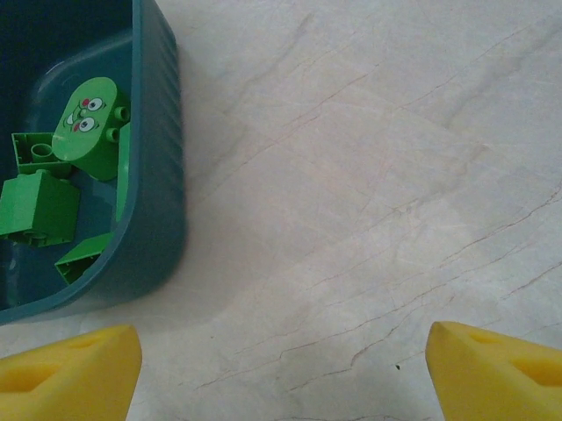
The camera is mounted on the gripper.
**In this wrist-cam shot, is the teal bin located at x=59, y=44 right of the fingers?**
No.

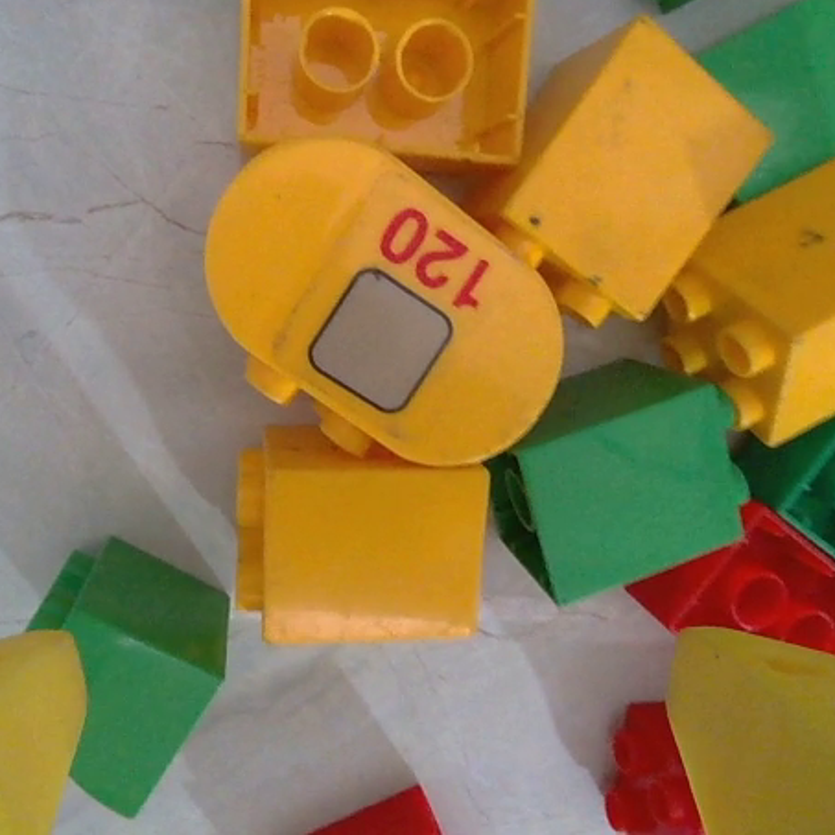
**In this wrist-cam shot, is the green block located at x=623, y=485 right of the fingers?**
Yes.

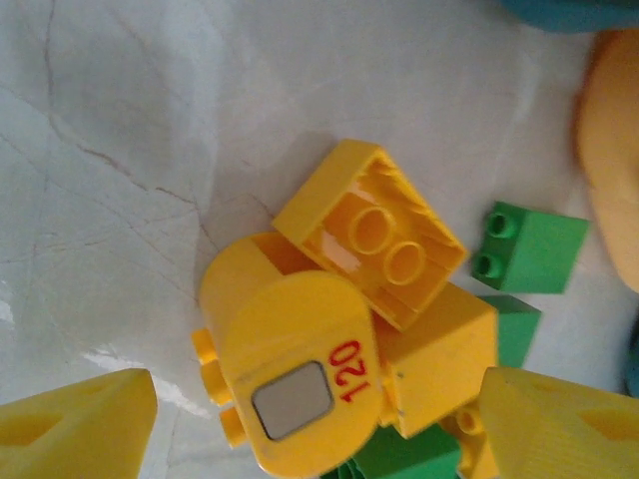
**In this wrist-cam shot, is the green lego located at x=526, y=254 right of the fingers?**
Yes.

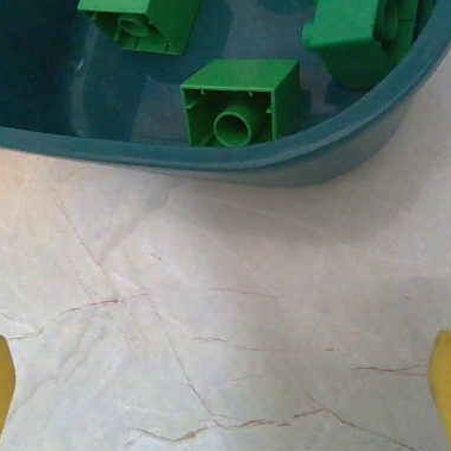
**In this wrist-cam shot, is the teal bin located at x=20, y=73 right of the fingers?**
No.

